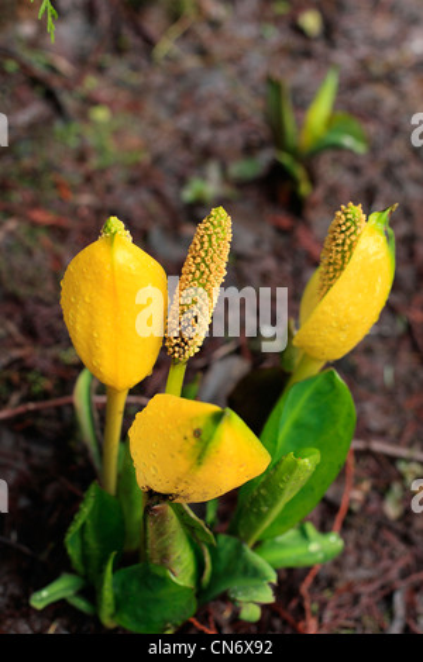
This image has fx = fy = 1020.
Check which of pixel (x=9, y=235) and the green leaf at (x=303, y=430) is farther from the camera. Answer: pixel (x=9, y=235)
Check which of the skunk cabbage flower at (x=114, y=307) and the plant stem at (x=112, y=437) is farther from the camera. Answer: the plant stem
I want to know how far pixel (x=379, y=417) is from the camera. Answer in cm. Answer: 96.4 centimetres
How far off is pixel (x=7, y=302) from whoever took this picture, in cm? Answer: 94.1 centimetres
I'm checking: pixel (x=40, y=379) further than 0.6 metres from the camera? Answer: yes
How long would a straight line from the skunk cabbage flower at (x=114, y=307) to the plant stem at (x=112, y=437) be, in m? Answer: 0.142 metres
